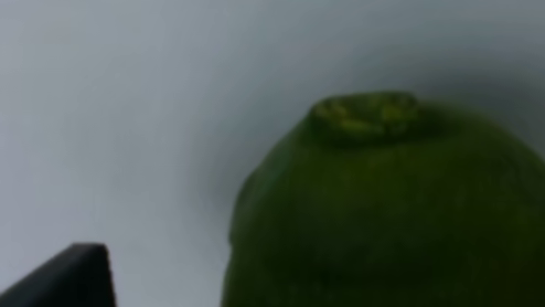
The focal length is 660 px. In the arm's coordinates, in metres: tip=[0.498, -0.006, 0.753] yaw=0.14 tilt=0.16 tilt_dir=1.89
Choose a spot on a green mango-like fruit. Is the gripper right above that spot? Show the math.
Green mango-like fruit: pixel (403, 232)
Spot straight below the gripper: (377, 272)
Offset right in the picture ≈ 0.004 m
Offset up in the picture ≈ 0.018 m
Picture right, in the arm's axes = (cos(yaw), sin(yaw)) = (cos(0.14), sin(0.14)) = (0.990, 0.140)
Picture up, in the arm's axes = (-sin(yaw), cos(yaw)) = (-0.140, 0.990)
Move = offset right × picture right + offset up × picture up = 0.004 × (0.990, 0.140) + 0.018 × (-0.140, 0.990) = (0.001, 0.018) m
Target = tip + move = (0.498, -0.006) + (0.001, 0.018) = (0.499, 0.012) m
Distance to move = √(0.001² + 0.018²) = 0.018 m
Lined up (within 0.02 m)? 0.018 < 0.02, so yes
